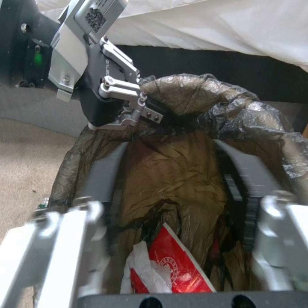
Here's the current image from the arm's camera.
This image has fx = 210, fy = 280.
Which sits in front relative to the camera, point [12, 190] or point [220, 35]?
Answer:
Point [220, 35]
Which sits in front relative to the camera, point [277, 65] or point [164, 38]?
Answer:
Point [164, 38]
Which sits in front relative to the camera, point [195, 18] or point [13, 99]?
Answer:
Point [195, 18]
From point [164, 38], how far is point [13, 99] (centimetres)? Round it. Don't use digits.
Answer:
Fifty centimetres
Estimate the distance from the camera to point [164, 22]. Measure in centimetres. Round it. Don't use digits.
Answer:
Fifty centimetres
